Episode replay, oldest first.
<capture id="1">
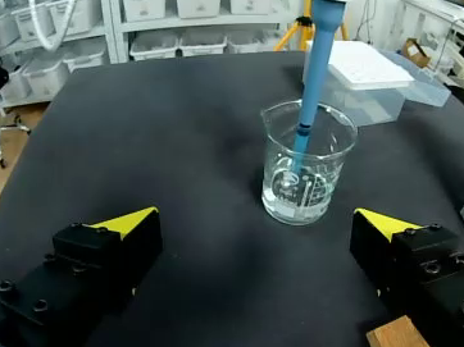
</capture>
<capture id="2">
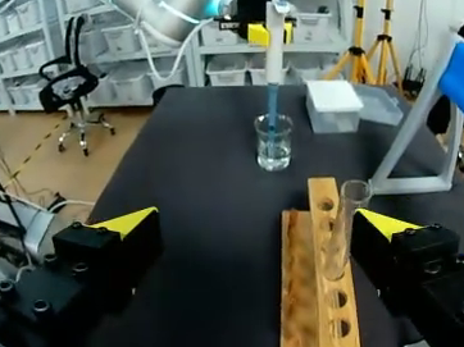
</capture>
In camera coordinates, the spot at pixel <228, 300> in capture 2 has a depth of 317 mm.
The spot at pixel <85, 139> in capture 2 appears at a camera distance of 1837 mm.
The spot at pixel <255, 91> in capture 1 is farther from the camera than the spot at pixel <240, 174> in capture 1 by 104 mm.
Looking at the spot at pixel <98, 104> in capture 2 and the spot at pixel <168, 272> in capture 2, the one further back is the spot at pixel <98, 104> in capture 2.
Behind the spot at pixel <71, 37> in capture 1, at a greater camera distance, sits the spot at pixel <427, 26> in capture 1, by 625 mm.
